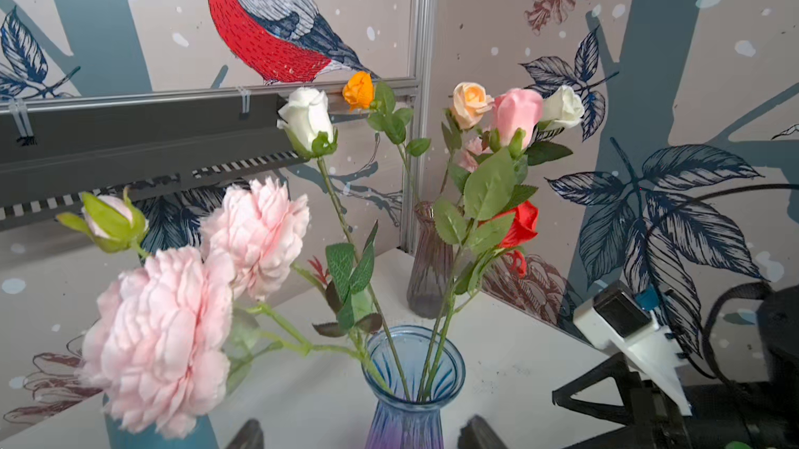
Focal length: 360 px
To grasp the leaf at (685,166), what opening width is needed?
1. 59 millimeters
2. 13 millimeters
3. 6 millimeters
4. 28 millimeters
1
Calculate the distance from the leaf at (685,166) to the white rose at (562,108).
1. 537 millimeters
2. 254 millimeters
3. 1136 millimeters
2
What depth would a depth sensor at the camera report for the white rose at (562,108)?
1. 332 millimeters
2. 660 millimeters
3. 929 millimeters
4. 468 millimeters
4
